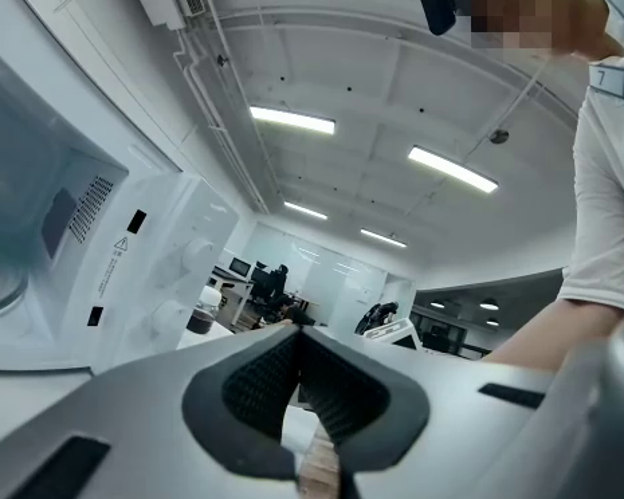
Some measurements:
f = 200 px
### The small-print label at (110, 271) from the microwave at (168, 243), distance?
I'd say 0.2 ft.

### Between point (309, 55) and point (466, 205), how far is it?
I'd say 13.0 ft.

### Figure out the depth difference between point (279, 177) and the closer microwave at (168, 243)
Roughly 17.7 ft.

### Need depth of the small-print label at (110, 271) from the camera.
It's roughly 0.5 ft from the lens.

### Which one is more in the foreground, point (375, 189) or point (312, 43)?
That's point (312, 43).

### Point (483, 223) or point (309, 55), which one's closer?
I'd say point (309, 55).

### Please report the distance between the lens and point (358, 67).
Depth: 6.4 ft.

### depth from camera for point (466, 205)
I'd say 11.8 ft.

